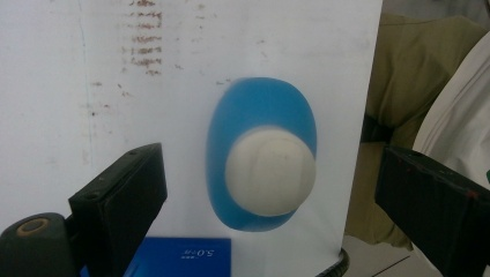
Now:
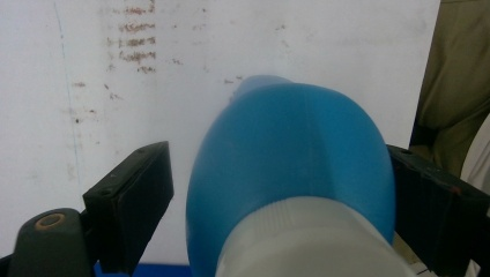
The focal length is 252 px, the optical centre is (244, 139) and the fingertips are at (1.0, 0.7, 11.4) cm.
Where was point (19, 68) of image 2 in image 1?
[45, 70]
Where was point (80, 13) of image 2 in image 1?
[100, 26]
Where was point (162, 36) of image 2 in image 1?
[167, 46]
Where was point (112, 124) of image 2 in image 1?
[123, 116]
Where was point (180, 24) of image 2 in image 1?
[182, 37]
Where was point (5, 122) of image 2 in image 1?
[30, 115]
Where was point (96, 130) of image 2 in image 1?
[109, 122]
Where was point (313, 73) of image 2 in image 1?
[286, 77]
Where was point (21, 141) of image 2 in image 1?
[43, 131]
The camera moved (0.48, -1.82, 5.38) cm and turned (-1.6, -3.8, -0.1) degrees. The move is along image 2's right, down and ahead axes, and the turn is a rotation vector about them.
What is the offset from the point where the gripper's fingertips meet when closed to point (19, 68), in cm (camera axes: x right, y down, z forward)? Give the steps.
Match in image 1: (45, 70)
Lens distortion: small
Corrected for the turn = (45, 70) rotated by (1.6, 3.8, 0.1) degrees = (70, 66)
Parallax in x = 70 - 19 = 51 px
Pixels from centre = 70 - 244 = -174 px
Depth = (focal length · move right - pixels from centre · move ahead) / parallax = (252 · 0.48 - (-174) · 5.38) / 51 = (120.96 - (-936.12)) / 51 = 1057.08 / 51 = 20.7 cm
Right of the camera ≈ -18.7 cm
Down from the camera ≈ -5.9 cm
Offset = (right, down, depth) - fingertips = (-18.7, -5.9, 20.7) - (1.0, 0.7, 11.4) = (-19.7, -6.6, 9.3) cm
Would the fingertips close on that exact spot? no
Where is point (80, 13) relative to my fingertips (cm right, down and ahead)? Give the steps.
Match in image 1: (100, 26)
Lens distortion: small
Corrected for the turn = (100, 26) rotated by (1.6, 3.8, 0.1) degrees = (120, 21)
Parallax in x = 120 - 80 = 40 px
Pixels from centre = 120 - 244 = -124 px
Depth = (focal length · move right - pixels from centre · move ahead) / parallax = (252 · 0.48 - (-124) · 5.38) / 40 = (120.96 - (-667.12)) / 40 = 788.08 / 40 = 19.7 cm
Right of the camera ≈ -13.0 cm
Down from the camera ≈ -10.0 cm
Offset = (right, down, depth) - fingertips = (-13.0, -10.0, 19.7) - (1.0, 0.7, 11.4) = (-14.0, -10.7, 8.3) cm
Would the fingertips close on that exact spot? no
